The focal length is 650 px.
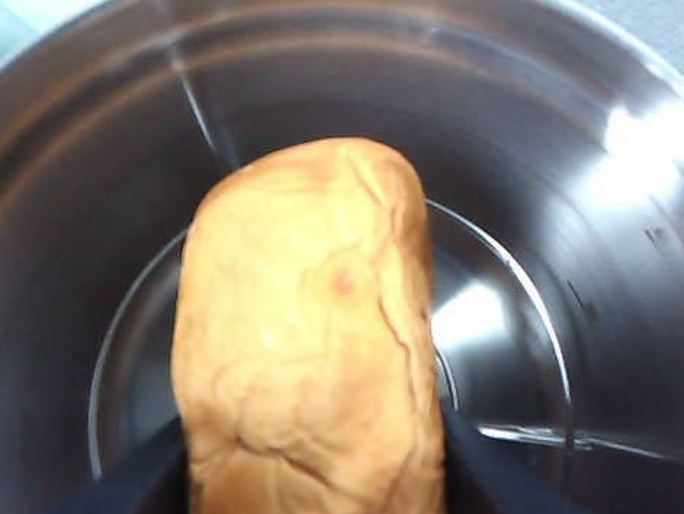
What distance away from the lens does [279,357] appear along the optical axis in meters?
0.090

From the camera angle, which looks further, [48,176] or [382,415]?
[48,176]

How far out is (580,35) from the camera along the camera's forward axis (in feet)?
0.361

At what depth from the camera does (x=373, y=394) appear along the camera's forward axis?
0.090 metres

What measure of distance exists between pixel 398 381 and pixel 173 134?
7.1 centimetres

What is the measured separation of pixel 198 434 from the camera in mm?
93

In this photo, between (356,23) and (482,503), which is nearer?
(482,503)

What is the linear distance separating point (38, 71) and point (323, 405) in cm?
7.2

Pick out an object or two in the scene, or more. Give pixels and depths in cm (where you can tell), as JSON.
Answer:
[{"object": "steel-lined small steamer", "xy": [625, 183]}, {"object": "potato", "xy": [312, 375], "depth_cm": 8.9}]

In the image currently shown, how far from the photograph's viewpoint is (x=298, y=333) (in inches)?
3.57

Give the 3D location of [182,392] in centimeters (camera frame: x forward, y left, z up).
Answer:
(9.5, 2.3, -2.0)

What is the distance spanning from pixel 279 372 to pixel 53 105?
0.064 meters

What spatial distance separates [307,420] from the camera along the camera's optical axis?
88 millimetres

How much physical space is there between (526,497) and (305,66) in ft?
0.275

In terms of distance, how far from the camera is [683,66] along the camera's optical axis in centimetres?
26.4

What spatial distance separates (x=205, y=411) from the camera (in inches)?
3.63

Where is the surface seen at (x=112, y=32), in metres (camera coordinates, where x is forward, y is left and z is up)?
(0.110, 0.039, 0.038)

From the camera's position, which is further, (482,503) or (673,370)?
(673,370)
